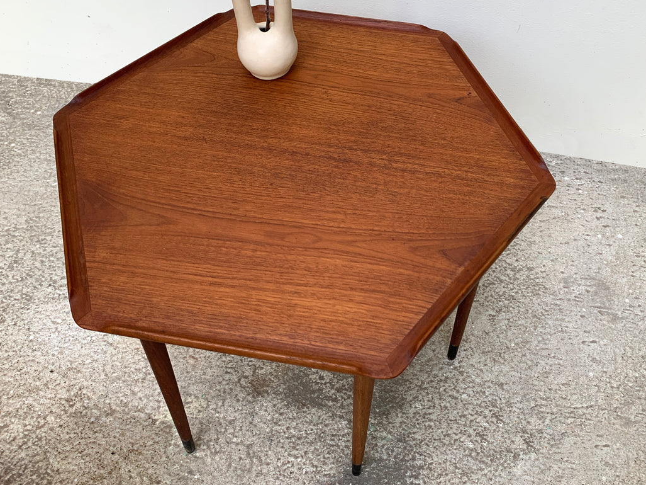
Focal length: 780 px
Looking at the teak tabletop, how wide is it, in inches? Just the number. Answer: 27.9
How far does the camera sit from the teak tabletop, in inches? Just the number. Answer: 44.2
